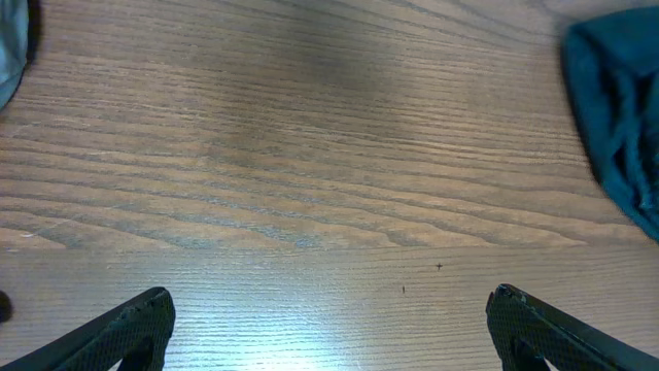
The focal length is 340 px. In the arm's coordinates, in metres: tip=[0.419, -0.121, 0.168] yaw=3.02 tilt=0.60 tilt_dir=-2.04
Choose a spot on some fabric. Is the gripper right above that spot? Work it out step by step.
Fabric: at (612, 42)
Going straight down, the gripper lands at: (278, 250)
Error right in the image ≈ 0.323 m
Error up in the image ≈ 0.206 m
Image right, in the arm's axes = (cos(yaw), sin(yaw)) = (cos(3.02), sin(3.02)) = (-0.993, 0.121)
Image up, in the arm's axes = (-sin(yaw), cos(yaw)) = (-0.121, -0.993)
Move = error right × image right + error up × image up = 0.323 × (-0.993, 0.121) + 0.206 × (-0.121, -0.993) = (-0.346, -0.165) m
New position = tip + move = (0.419, -0.121) + (-0.346, -0.165) = (0.073, -0.286) m
Length of the move = √((-0.346)² + (-0.165)²) = 0.383 m
Lined up (within 0.02 m)? 0.383 ≥ 0.02, so no
